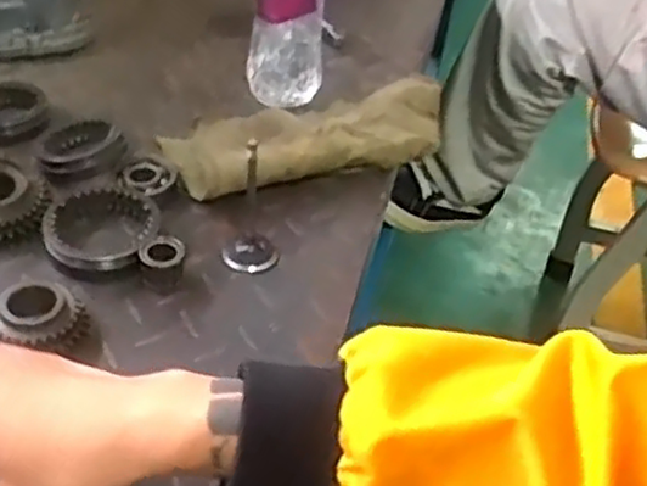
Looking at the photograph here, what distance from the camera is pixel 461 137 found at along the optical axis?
48.28 inches

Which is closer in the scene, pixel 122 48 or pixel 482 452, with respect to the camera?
pixel 482 452

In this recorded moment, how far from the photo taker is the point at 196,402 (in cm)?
37.8

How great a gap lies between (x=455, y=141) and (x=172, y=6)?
48.9 cm

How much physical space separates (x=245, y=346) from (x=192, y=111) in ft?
0.885

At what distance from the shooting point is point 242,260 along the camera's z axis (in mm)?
573

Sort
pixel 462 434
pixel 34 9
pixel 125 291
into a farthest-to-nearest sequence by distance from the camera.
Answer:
pixel 34 9
pixel 125 291
pixel 462 434

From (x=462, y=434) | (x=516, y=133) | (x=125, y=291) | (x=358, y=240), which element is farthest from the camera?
(x=516, y=133)

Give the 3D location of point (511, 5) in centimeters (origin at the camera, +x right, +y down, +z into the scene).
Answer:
(21.8, -28.1, 103.5)

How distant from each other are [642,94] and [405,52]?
347 mm

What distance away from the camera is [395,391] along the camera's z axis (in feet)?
1.201

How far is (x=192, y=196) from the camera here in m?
0.618

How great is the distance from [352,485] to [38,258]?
0.978ft

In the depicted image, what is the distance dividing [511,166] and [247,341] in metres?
0.851

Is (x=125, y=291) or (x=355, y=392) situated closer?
(x=355, y=392)

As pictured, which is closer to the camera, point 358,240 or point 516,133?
point 358,240

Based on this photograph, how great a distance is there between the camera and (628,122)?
115.9 cm

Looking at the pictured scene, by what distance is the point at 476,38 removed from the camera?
1075mm

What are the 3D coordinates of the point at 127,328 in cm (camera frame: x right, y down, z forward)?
(-12.4, 5.4, 52.1)

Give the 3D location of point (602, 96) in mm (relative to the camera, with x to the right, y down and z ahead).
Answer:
(344, -183, 1115)

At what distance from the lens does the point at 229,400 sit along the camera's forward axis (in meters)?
0.377

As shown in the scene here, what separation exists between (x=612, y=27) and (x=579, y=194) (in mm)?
514

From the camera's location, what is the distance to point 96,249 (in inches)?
23.11
